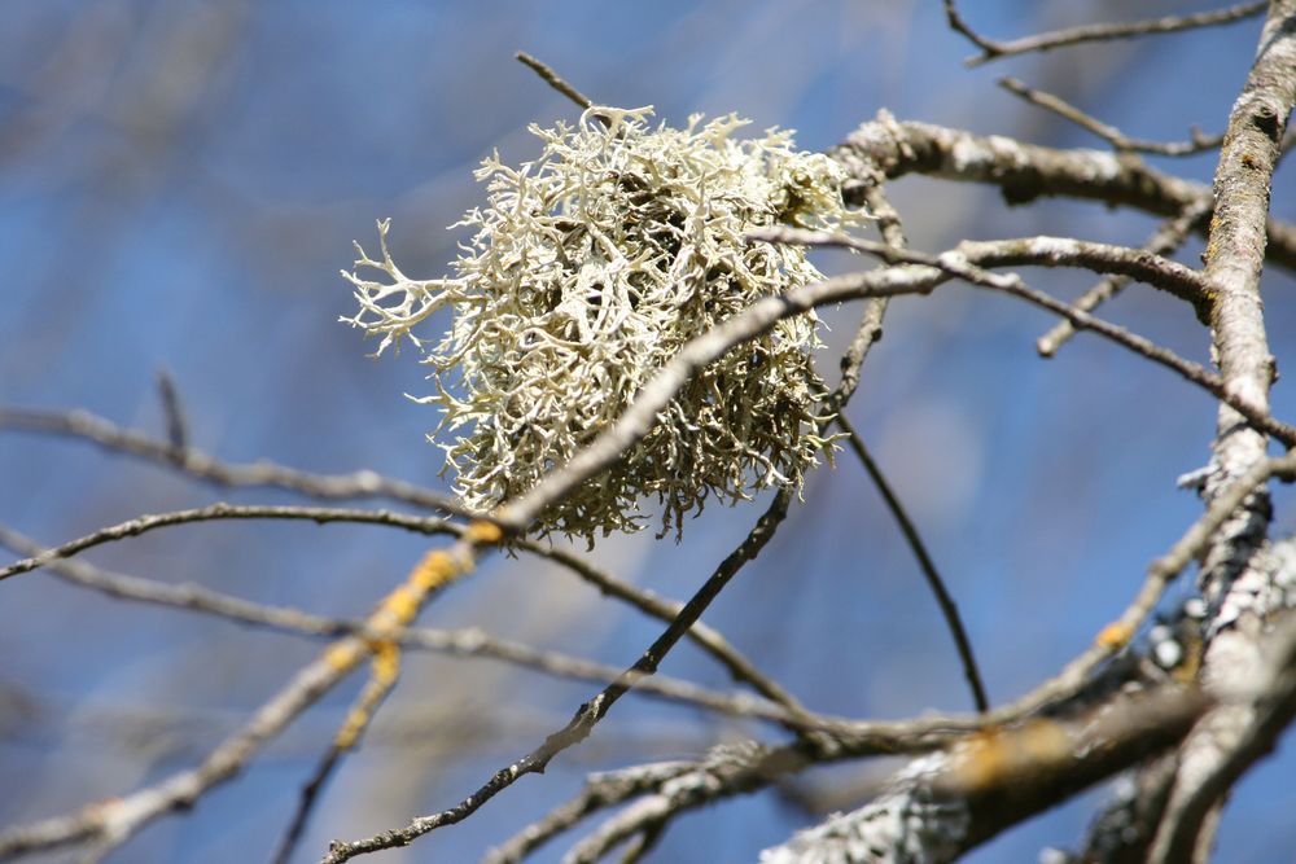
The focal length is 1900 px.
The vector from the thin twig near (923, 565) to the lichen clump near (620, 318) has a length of 7.2 cm.
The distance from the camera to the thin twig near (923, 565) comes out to 27.7 cm.
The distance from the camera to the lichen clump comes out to 23.2 cm.
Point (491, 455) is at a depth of 23.9 cm.
